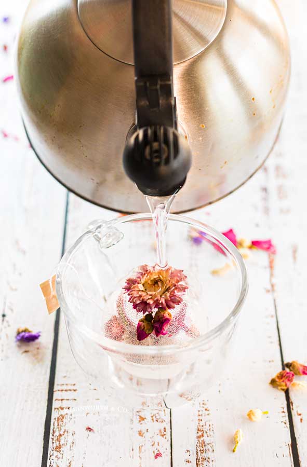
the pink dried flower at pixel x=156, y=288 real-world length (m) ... 0.032
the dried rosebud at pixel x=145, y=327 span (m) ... 0.015
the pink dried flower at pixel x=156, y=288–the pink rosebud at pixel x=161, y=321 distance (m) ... 0.019
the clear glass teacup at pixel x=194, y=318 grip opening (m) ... 0.106
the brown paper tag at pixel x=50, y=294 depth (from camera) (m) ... 0.493
